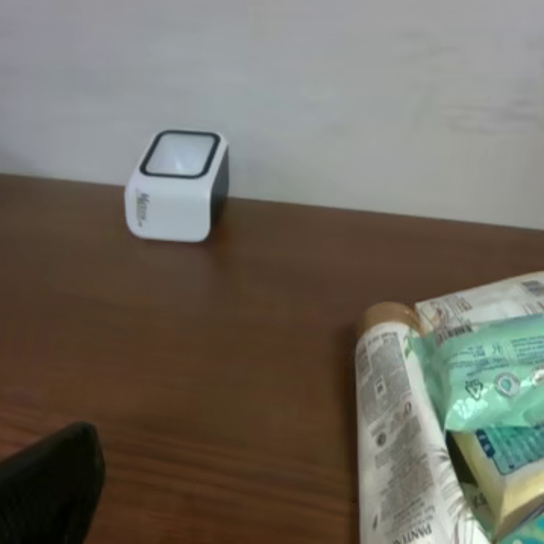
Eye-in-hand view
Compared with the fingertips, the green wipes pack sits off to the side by 9.6 centimeters right.
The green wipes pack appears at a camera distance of 25.9 centimeters.
